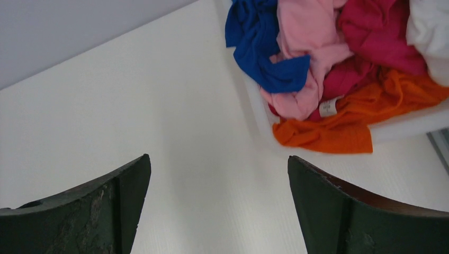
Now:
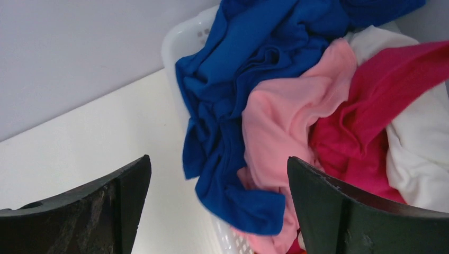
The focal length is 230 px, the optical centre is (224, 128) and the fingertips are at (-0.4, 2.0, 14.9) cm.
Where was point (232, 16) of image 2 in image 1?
out of view
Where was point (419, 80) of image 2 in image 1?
out of view
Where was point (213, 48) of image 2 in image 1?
out of view
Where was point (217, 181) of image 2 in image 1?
[252, 48]
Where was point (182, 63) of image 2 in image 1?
out of view
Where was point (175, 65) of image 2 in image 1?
out of view
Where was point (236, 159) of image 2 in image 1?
[269, 36]
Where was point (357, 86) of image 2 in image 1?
out of view
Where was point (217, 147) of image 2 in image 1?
[254, 25]
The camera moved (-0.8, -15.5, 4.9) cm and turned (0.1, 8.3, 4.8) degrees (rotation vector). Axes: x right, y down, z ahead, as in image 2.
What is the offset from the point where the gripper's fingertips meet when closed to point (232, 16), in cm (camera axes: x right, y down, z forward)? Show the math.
Match in image 1: out of view, so can't triangulate
Depth by eye ≈ 27.1 cm
Right of the camera ≈ 1.0 cm
Down from the camera ≈ -13.4 cm
From the fingertips = (right, down, depth) − fingertips = (1.0, -13.4, 27.1) − (-0.4, 2.0, 14.9) = (1.4, -15.4, 12.2) cm
Between the fingers? no
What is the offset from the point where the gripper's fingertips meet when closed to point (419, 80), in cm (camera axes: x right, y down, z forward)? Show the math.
Match in image 1: out of view, so can't triangulate
Depth by eye ≈ 18.7 cm
Right of the camera ≈ 16.1 cm
Down from the camera ≈ -4.0 cm
From the fingertips = (right, down, depth) − fingertips = (16.1, -4.0, 18.7) − (-0.4, 2.0, 14.9) = (16.5, -6.0, 3.8) cm
Between the fingers? no
